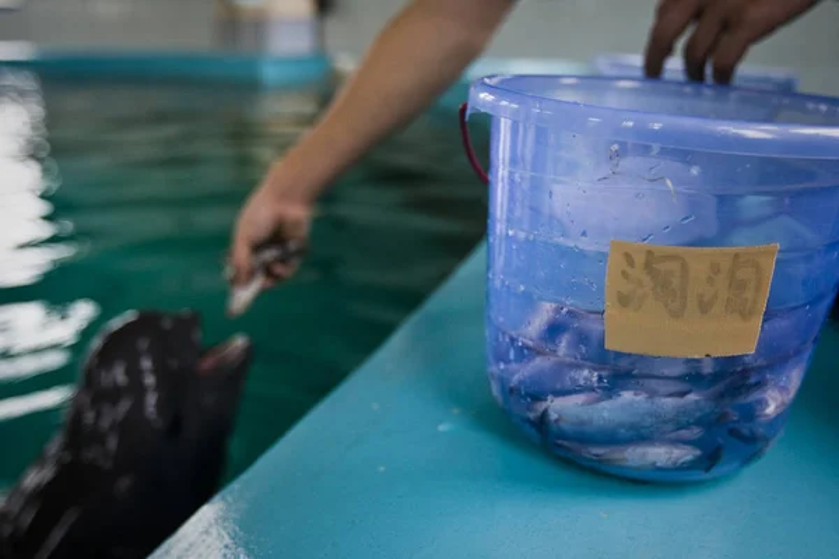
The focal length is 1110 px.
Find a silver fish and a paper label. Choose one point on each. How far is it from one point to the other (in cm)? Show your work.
Silver fish: at (639, 454), depth ≈ 82.2 cm
Paper label: at (685, 298), depth ≈ 77.3 cm
Gap in the image plane ≈ 11.9 cm
Depth gap = 82.2 − 77.3 = 4.9 cm
Total distance = √(gap in the image plane² + depth gap²) = √(11.9² + 4.9²) = 12.9 cm
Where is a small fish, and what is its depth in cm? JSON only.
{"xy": [627, 417], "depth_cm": 80.9}
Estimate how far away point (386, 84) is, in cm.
114.9
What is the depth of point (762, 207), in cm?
76.3
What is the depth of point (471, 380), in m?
0.979
